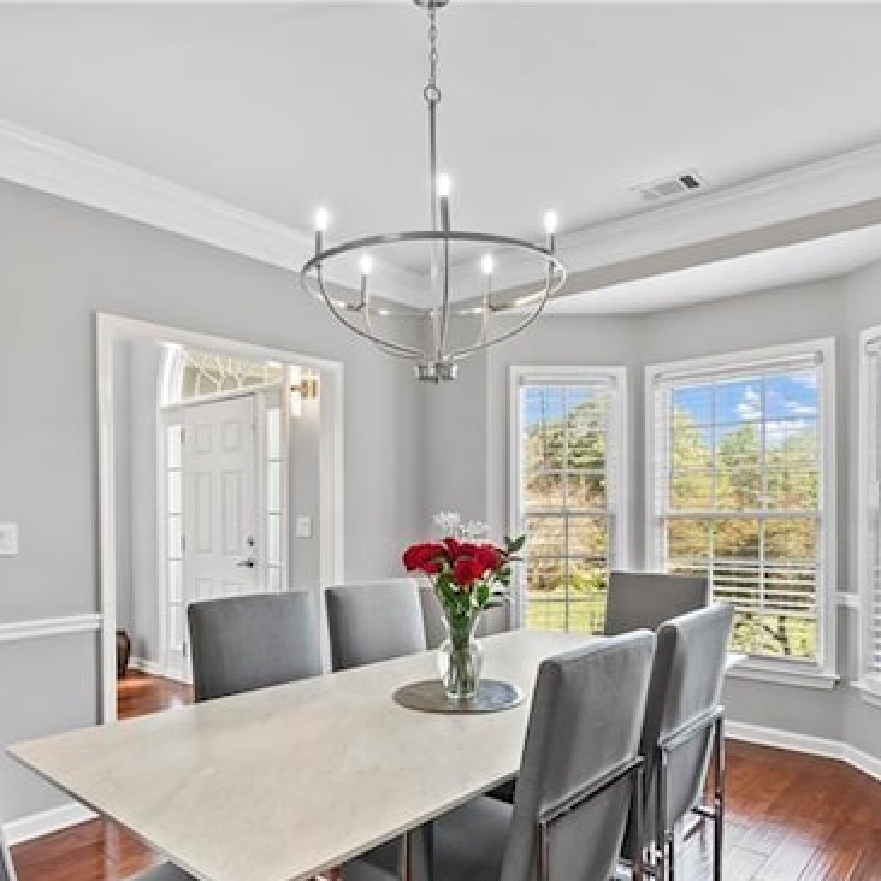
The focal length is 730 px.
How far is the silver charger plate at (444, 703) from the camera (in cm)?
211.7
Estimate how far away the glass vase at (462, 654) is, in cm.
210.0
